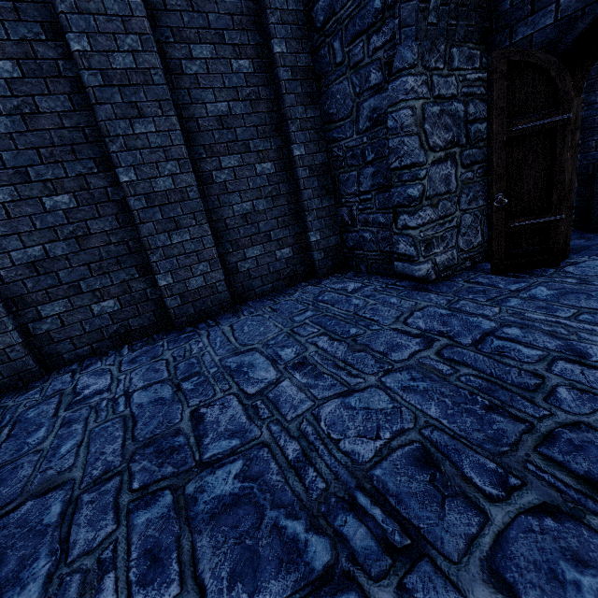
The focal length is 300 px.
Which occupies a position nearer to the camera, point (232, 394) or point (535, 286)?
point (232, 394)

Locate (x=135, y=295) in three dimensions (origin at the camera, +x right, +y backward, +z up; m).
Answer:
(-2.49, -4.57, 0.05)

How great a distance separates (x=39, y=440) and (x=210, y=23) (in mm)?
5660

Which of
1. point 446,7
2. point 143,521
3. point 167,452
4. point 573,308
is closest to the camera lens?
point 143,521

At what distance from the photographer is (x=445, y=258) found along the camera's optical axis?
435 centimetres

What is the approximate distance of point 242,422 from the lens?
2.40m

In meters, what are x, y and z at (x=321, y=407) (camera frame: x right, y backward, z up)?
(0.18, -2.37, -0.86)

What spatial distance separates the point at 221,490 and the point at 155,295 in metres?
3.58

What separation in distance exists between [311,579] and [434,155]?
172 inches

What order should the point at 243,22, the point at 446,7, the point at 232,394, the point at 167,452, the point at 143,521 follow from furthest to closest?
1. the point at 243,22
2. the point at 446,7
3. the point at 232,394
4. the point at 167,452
5. the point at 143,521

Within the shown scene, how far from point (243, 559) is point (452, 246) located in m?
4.37

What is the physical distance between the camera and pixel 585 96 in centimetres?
486

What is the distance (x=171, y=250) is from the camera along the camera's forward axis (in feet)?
14.8

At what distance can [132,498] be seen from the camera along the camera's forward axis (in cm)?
193

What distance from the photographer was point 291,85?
489cm

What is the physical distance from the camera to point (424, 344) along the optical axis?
2930mm

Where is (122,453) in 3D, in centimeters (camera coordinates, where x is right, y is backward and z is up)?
(-138, -235, -121)

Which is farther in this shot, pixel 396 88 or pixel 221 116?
pixel 221 116

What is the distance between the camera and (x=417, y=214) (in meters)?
3.98

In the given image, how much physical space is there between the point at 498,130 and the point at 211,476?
467 cm

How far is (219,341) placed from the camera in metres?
4.02

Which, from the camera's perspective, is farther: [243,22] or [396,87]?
[243,22]

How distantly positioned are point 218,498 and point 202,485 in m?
0.17
